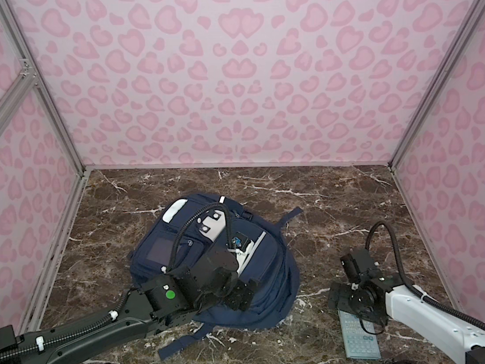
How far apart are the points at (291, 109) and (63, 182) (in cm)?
83.7
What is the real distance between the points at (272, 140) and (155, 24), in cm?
53.7
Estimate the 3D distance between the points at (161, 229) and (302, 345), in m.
0.488
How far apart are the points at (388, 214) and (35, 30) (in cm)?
118.3
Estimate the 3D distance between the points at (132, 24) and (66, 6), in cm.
16.5
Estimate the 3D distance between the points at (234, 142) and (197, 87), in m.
0.249
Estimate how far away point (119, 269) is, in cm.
97.0
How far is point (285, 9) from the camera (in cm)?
86.9
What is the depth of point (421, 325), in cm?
54.2
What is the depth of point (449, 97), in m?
0.983
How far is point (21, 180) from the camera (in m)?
0.939
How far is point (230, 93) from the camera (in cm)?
104.6
